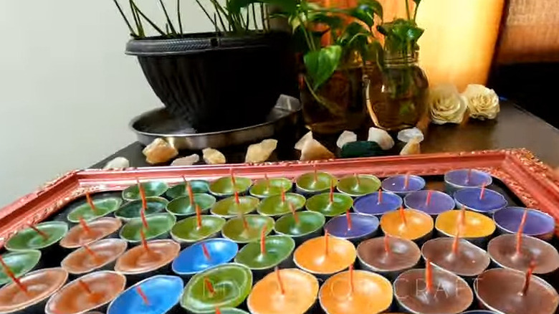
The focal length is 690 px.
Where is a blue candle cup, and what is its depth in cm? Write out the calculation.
Pixel: (200, 260)
Edges: (172, 268), (236, 244)
Apparent span = √((236 - 172)² + (268 - 244)²) = 68 px
Real span ≈ 3.8 cm
Depth = focal length · real span / apparent span = 690 · 3.8 / 68 = 38.6 cm
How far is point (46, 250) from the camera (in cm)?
40.3
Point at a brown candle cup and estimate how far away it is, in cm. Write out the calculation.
Pixel: (147, 260)
Edges: (118, 272), (180, 247)
Apparent span = √((180 - 118)² + (272 - 247)²) = 67 px
Real span ≈ 3.7 cm
Depth = focal length · real span / apparent span = 690 · 3.7 / 67 = 38.1 cm
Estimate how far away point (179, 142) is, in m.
0.555
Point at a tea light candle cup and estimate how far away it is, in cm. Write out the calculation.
Pixel: (94, 257)
Edges: (64, 268), (127, 244)
Apparent span = √((127 - 64)² + (268 - 244)²) = 67 px
Real span ≈ 3.8 cm
Depth = focal length · real span / apparent span = 690 · 3.8 / 67 = 39.1 cm
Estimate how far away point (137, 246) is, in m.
0.397
